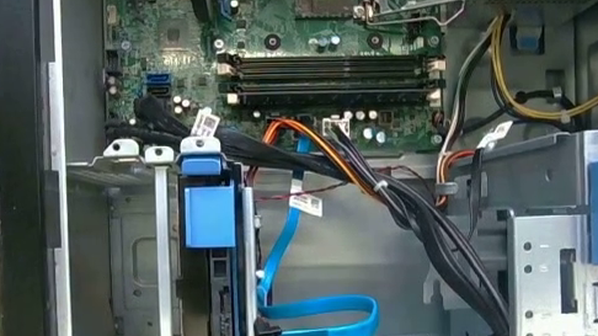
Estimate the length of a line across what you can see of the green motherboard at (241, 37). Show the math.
Actual span ~ 24.3 cm
Endpoints: (106, 37), (441, 37)
Apparent span = 441 - 106 = 335 px
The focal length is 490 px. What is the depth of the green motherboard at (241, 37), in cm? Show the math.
Distance = focal length * actual span / apparent span = 490 * 24.3 / 335 = 35.5 cm
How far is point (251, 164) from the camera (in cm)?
29.7
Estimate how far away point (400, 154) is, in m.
0.367
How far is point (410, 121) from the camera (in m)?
0.358
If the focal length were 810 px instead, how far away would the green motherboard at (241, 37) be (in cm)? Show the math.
Distance = focal length * actual span / apparent span = 810 * 24.3 / 335 = 58.8 cm
